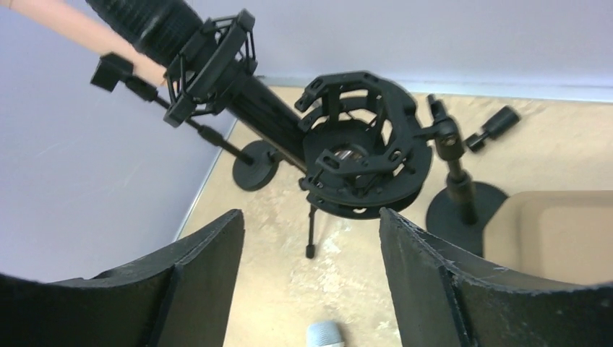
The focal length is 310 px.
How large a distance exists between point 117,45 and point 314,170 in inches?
12.31

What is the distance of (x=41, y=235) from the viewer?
533 mm

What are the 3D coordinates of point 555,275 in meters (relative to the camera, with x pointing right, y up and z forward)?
(0.135, -0.054, 0.172)

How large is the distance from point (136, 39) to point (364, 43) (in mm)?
400

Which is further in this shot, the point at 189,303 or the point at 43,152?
the point at 43,152

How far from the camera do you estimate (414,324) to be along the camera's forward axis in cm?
9.8

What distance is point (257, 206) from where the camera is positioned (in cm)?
59.4

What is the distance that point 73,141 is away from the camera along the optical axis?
0.542m

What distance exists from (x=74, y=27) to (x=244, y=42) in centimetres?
27.2

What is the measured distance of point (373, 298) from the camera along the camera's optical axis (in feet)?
1.396

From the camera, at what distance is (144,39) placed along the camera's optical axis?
189 mm

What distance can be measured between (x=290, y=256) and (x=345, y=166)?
351 millimetres

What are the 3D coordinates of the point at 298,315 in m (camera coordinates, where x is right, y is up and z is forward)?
(-0.020, -0.206, 0.469)

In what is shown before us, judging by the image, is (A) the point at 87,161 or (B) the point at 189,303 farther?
(A) the point at 87,161

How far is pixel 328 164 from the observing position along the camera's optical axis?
20.1 centimetres

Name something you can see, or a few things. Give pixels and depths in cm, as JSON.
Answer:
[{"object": "empty shock mount", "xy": [361, 144], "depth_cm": 24.8}]

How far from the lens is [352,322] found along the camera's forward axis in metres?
0.427

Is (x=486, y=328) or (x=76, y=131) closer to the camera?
(x=486, y=328)
